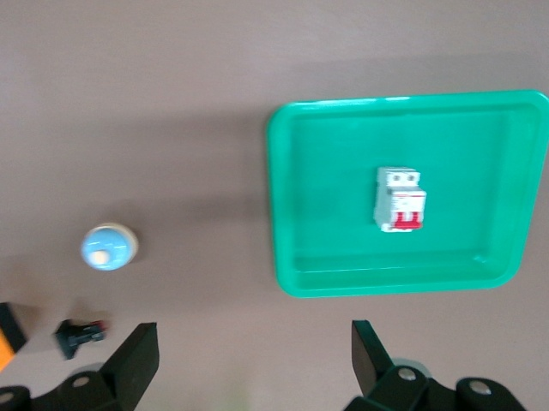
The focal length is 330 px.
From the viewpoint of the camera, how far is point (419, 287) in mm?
470

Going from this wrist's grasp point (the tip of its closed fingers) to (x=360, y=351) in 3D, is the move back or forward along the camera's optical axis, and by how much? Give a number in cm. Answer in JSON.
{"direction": "back", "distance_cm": 3.2}

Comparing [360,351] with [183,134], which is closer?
[360,351]

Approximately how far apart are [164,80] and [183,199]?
0.497ft

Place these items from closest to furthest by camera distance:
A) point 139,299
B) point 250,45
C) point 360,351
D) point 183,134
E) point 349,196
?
point 360,351 → point 250,45 → point 183,134 → point 349,196 → point 139,299

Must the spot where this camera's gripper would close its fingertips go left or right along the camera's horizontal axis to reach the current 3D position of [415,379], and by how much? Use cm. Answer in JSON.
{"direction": "right", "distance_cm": 5.3}

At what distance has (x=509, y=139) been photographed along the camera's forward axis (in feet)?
1.374

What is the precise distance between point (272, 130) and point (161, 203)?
0.596ft

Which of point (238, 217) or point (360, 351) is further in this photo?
point (238, 217)

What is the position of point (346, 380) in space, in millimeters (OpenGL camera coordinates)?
(119, -294, -558)

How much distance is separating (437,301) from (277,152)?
340mm

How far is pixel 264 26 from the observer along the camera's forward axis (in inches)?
14.75

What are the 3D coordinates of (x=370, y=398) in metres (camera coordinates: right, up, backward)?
(0.025, -0.051, -0.088)

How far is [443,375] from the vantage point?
0.555m

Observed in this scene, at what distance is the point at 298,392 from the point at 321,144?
0.427m

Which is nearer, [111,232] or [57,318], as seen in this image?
[111,232]

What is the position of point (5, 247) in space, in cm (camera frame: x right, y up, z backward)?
(-38.6, -5.9, -46.8)

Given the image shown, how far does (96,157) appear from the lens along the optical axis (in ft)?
1.392

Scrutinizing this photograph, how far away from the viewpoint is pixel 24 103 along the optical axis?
40.1 cm

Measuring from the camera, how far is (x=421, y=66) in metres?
0.390

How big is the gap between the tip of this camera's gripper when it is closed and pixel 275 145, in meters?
0.268

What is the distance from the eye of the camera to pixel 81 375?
10.5 centimetres

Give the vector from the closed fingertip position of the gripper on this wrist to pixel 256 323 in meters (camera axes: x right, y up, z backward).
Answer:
(-0.020, -0.122, -0.353)

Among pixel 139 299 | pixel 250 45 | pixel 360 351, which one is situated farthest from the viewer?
pixel 139 299

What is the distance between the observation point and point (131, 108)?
1.327ft

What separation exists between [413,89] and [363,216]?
0.562 feet

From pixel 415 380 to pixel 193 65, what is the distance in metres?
0.388
